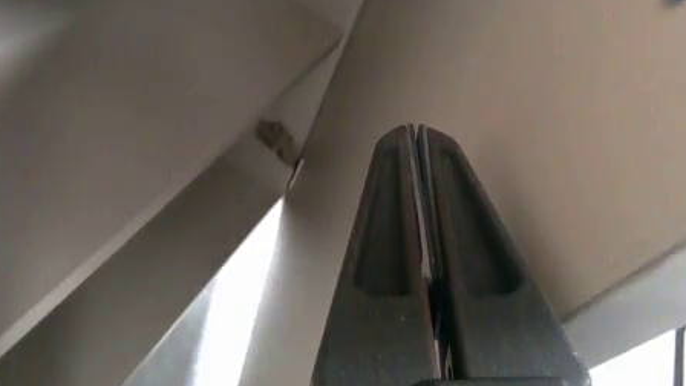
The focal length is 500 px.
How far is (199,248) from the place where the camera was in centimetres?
60.5

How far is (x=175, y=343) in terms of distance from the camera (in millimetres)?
698

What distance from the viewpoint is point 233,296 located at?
0.76 metres

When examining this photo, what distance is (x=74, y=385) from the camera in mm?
495

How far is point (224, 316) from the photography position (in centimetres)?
74.2

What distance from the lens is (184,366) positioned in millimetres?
688

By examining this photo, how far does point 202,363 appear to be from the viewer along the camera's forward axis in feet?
2.30
